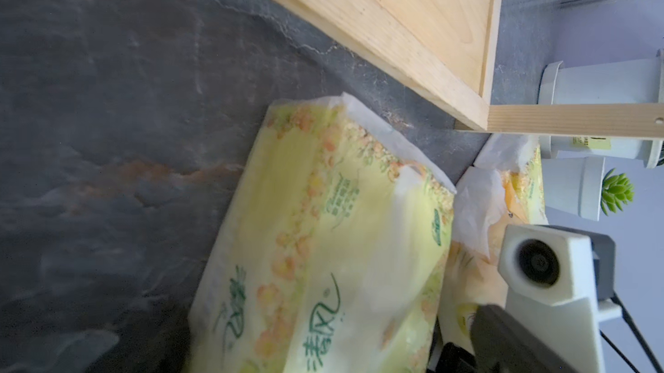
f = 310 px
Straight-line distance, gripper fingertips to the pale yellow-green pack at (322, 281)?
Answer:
I'd put it at 2.0 centimeters.
